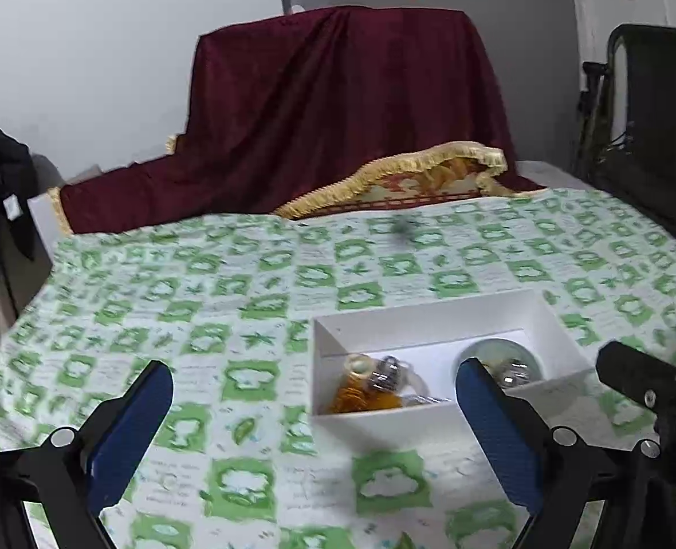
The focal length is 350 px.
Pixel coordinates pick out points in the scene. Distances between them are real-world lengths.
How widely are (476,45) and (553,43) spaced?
1.693 feet

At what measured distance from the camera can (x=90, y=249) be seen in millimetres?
454

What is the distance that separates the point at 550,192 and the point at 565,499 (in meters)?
0.565

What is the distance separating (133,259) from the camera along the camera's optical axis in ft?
1.500

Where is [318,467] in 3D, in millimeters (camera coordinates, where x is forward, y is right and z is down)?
(194, -10, 119)

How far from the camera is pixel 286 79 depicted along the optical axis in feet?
1.330

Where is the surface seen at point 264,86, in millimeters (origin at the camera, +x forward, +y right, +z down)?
(407, -93, -246)

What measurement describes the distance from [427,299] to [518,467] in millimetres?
262

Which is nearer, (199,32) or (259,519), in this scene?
(259,519)

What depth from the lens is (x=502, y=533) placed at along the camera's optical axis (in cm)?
14.0

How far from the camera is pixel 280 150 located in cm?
45.0

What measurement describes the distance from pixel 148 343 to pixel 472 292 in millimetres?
315

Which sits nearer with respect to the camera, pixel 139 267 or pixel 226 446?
pixel 226 446

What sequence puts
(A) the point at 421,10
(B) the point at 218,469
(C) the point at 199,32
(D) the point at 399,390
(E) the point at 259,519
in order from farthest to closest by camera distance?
(C) the point at 199,32, (A) the point at 421,10, (D) the point at 399,390, (B) the point at 218,469, (E) the point at 259,519

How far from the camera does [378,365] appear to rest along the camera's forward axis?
24.5 centimetres

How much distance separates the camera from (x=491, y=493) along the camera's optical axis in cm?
16.4

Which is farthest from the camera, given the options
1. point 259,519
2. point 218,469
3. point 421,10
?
point 421,10

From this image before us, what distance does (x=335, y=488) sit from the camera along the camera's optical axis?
18.1 cm

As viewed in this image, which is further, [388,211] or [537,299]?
[388,211]

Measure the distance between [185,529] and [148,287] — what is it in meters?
0.307

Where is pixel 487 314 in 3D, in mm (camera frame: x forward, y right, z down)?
(264, 120, 32)

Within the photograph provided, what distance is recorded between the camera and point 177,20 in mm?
584

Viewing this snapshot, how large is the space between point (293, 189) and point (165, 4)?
0.595 meters
